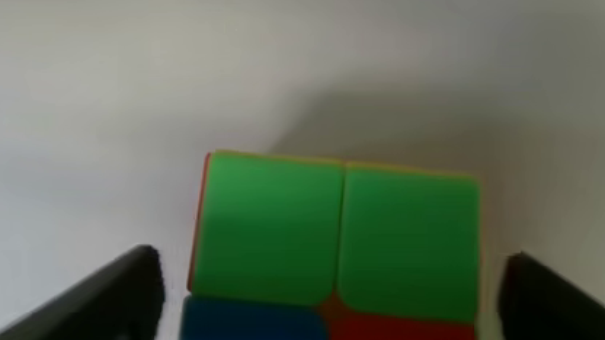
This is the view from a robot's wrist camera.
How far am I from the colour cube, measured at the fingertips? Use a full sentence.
The colour cube sits 8 mm from the gripper's fingertips.
